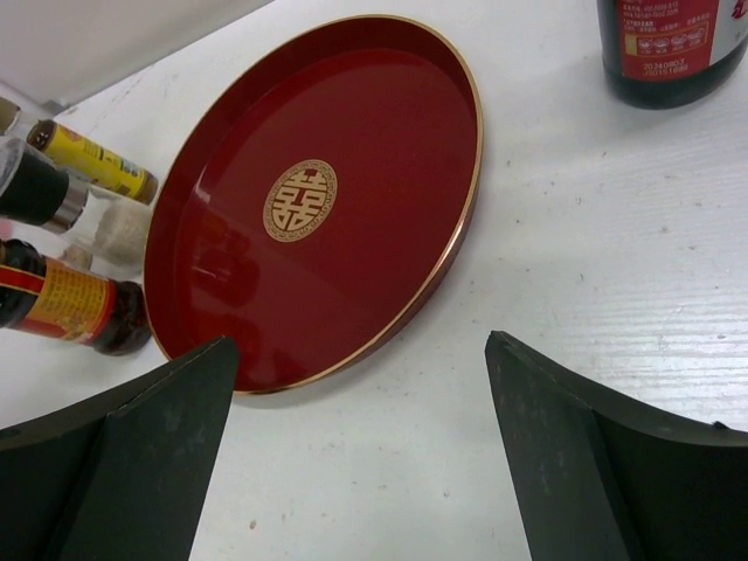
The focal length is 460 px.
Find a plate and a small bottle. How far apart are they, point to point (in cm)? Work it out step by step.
Plate: pixel (312, 213), depth ≈ 34.0 cm
Small bottle: pixel (55, 300), depth ≈ 33.0 cm
Gap in the image plane ≈ 19.7 cm
Depth gap = 34.0 − 33.0 = 1.0 cm
Total distance = √(gap in the image plane² + depth gap²) = √(19.7² + 1.0²) = 19.7 cm
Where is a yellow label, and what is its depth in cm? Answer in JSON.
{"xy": [97, 164], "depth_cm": 42.1}
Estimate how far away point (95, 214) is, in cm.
38.2
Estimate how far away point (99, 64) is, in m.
0.65
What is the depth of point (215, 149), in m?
0.43
